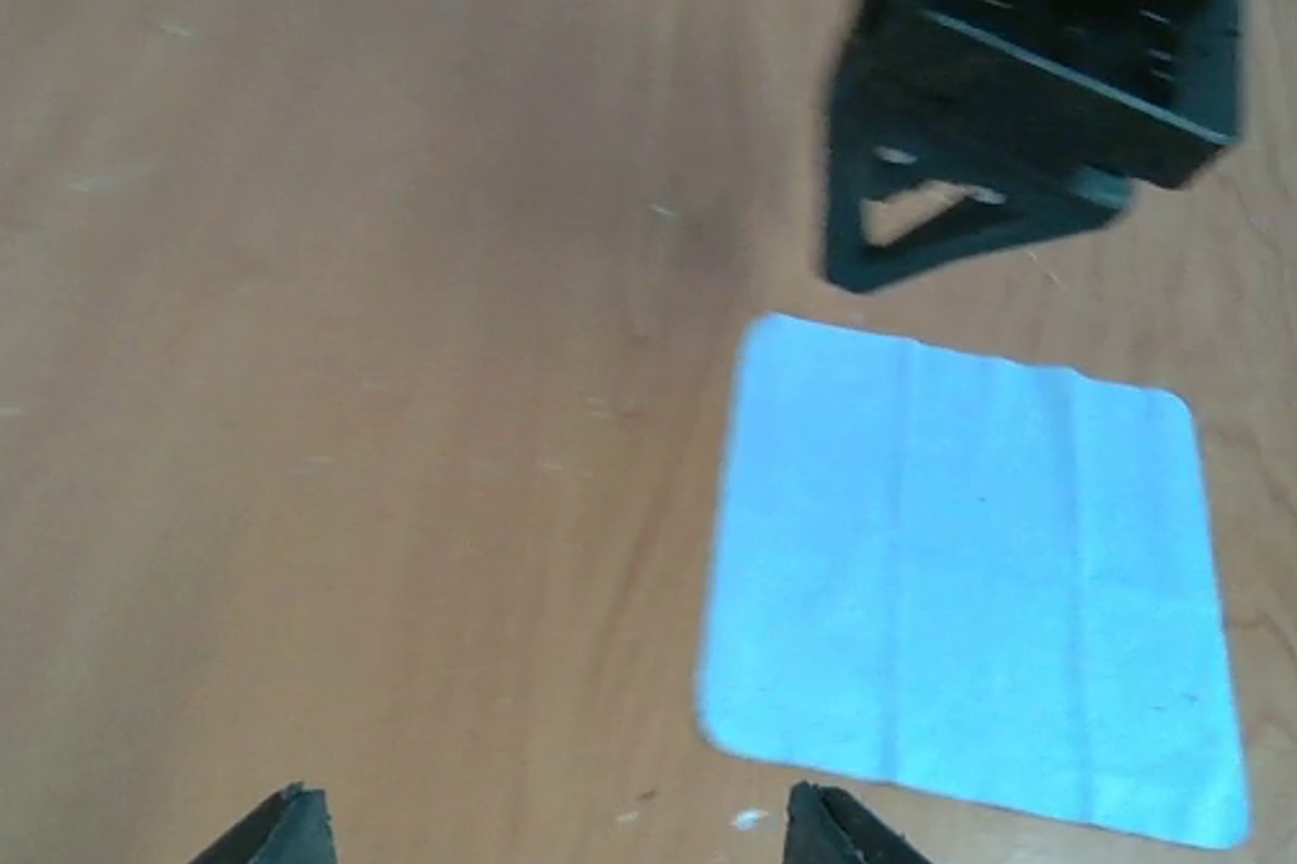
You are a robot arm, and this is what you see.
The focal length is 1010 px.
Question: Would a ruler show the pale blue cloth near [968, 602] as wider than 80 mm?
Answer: yes

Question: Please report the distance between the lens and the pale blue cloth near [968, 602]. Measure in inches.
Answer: That's 10.7 in.

